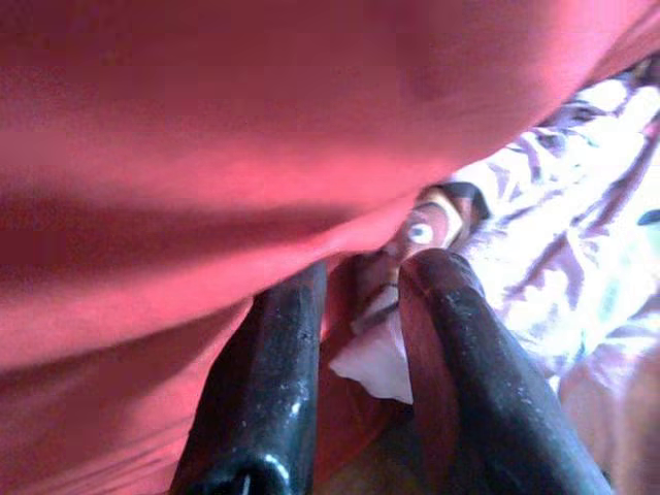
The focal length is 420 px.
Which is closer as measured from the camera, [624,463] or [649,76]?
[624,463]

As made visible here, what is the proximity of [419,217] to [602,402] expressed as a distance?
0.17 m

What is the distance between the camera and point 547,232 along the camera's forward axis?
0.29 m

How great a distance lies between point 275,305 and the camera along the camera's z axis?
2.70 inches

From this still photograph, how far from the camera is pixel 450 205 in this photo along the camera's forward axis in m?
0.26

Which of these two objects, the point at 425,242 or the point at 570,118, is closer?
the point at 425,242

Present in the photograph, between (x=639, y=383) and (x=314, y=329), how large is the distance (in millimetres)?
288

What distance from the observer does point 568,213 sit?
298mm

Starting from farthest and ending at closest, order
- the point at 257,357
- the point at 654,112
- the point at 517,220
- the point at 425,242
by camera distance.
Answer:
the point at 654,112, the point at 517,220, the point at 425,242, the point at 257,357

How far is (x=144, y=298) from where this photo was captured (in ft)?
0.22

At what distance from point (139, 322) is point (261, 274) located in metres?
0.02

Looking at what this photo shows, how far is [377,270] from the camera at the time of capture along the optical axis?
26.6 cm

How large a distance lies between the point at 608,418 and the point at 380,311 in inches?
6.31

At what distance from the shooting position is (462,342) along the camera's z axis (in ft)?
0.21

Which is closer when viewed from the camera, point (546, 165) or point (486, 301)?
point (486, 301)

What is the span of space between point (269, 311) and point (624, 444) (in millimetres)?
284

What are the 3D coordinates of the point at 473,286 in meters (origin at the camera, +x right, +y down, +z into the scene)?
(0.027, 0.007, 0.077)

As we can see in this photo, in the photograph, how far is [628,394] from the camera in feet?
0.86

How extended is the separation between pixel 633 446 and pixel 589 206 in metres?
0.16

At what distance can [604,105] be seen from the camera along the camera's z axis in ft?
1.11

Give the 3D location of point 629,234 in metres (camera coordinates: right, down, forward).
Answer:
(0.220, -0.010, 0.302)

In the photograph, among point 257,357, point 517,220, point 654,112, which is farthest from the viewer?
point 654,112

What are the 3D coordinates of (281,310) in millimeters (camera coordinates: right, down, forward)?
(-8, 10, 68)
